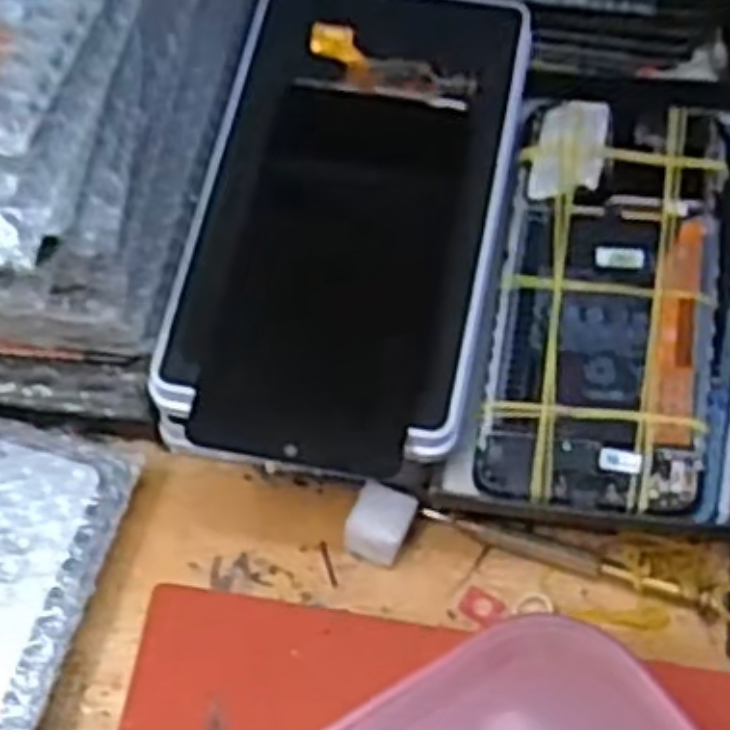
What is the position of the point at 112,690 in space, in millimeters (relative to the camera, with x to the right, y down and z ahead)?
(-82, 106, 351)

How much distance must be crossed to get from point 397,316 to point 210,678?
13.2 cm

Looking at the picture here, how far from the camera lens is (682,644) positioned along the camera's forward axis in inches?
14.35

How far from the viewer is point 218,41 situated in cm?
42.9

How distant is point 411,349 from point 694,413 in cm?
9.0

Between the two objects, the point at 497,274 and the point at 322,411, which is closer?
the point at 322,411

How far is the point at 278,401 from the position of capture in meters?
0.350

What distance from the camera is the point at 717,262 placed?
380mm

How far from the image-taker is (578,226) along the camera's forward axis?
0.390 metres

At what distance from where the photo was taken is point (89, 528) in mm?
360

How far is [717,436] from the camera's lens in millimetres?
353

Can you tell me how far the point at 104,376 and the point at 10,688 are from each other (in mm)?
112

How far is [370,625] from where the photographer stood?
36.2 cm

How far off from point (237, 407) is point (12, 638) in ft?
0.329

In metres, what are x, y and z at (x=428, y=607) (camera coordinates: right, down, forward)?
(0.021, 0.082, 0.370)

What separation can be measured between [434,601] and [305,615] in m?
0.044

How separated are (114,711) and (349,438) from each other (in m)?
0.117

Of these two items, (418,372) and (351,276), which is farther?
(351,276)

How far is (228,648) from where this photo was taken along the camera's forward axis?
13.97 inches

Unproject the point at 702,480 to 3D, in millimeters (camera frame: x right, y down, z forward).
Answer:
(104, 37, 346)
